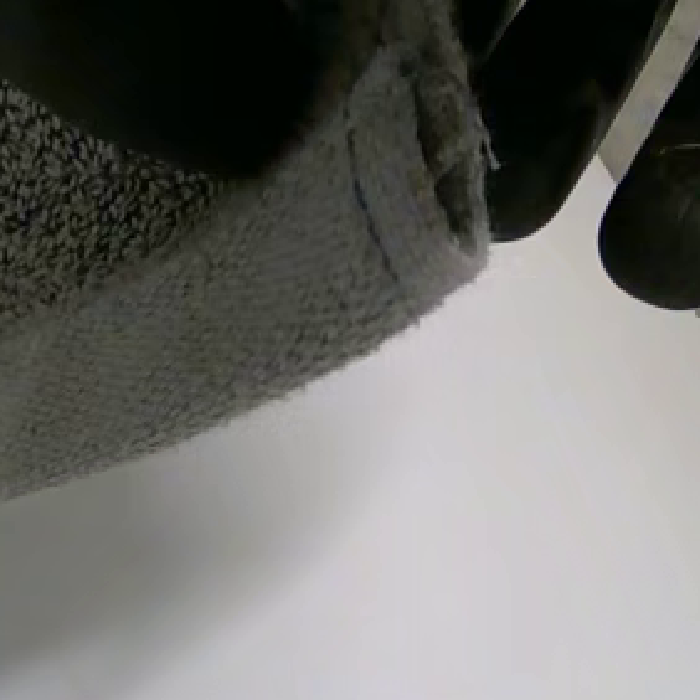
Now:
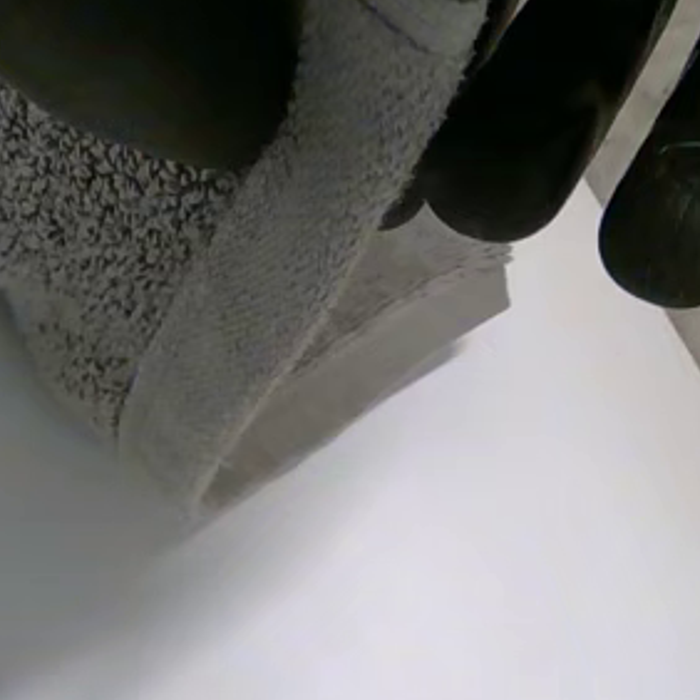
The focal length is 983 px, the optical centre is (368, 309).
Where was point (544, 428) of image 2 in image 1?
[621, 481]
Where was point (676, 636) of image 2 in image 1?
out of view
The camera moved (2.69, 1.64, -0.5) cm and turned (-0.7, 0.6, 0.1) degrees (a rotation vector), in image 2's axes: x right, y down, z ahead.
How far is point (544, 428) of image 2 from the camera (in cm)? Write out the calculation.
Same point in image 1: (621, 481)
Lens distortion: small
Corrected for the turn = (621, 481) rotated by (0.7, -0.6, -0.1) degrees = (610, 468)
Parallax in x = 610 - 544 = 66 px
Pixels from centre = 610 - 368 = 242 px
Depth = (focal length × move right - pixels from centre × move ahead) / parallax = (983 × 2.69 - 242 × (-0.5)) / 66 = (2644.27 - (-121)) / 66 = 2765.27 / 66 = 41.9 cm
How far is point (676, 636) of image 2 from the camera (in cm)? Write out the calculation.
Same point in image 1: out of view, so can't triangulate
Depth ≈ 41.8 cm
